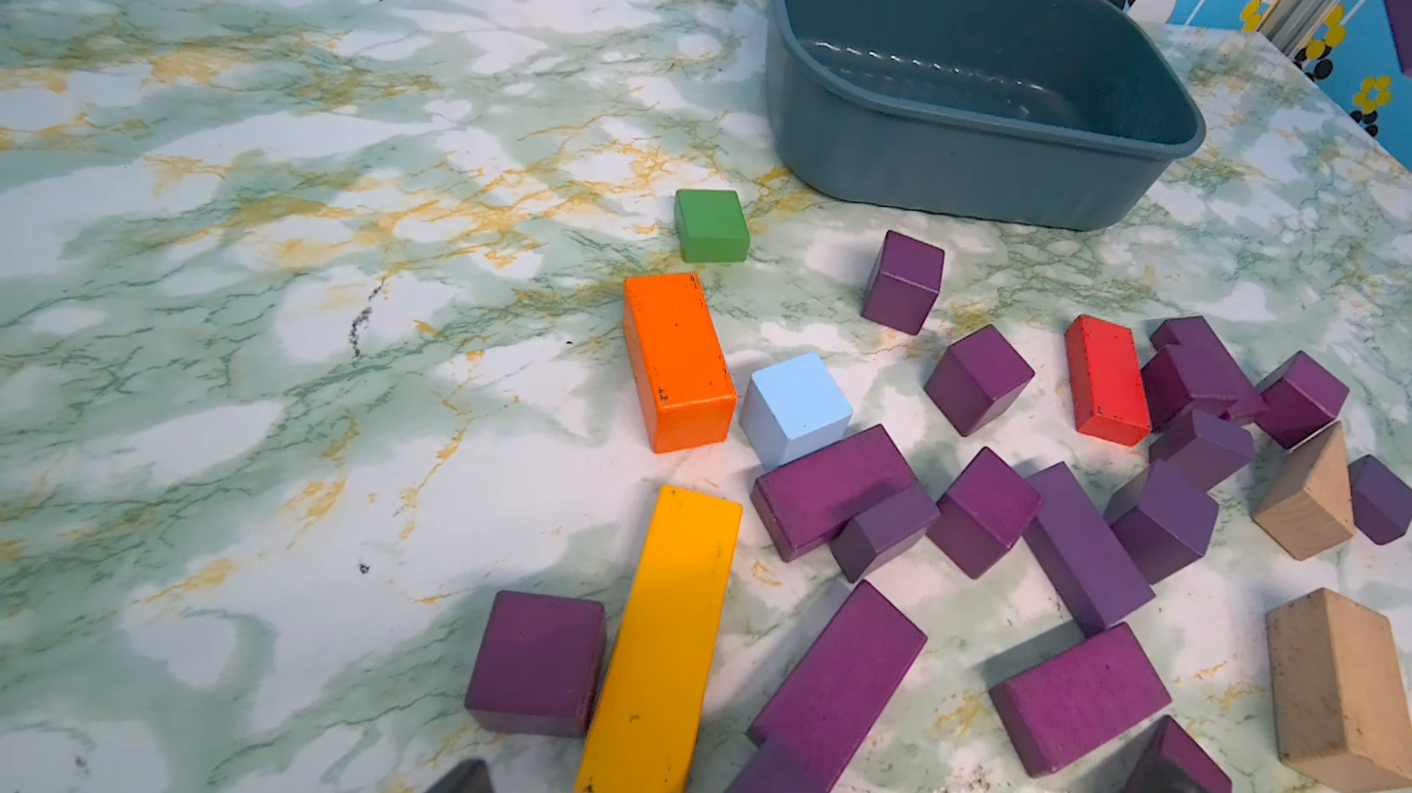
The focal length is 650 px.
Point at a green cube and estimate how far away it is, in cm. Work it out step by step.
Location: (708, 216)
Endpoints: (711, 190), (713, 262)
Size in the image = sqrt((713 - 711)**2 + (262 - 190)**2) = 72 px
Physical size ~ 3.3 cm
Distance from the camera = focal length * physical size / size in the image = 650 * 3.3 / 72 = 29.8 cm
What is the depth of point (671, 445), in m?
0.244
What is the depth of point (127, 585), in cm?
18.4
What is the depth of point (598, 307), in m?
0.277
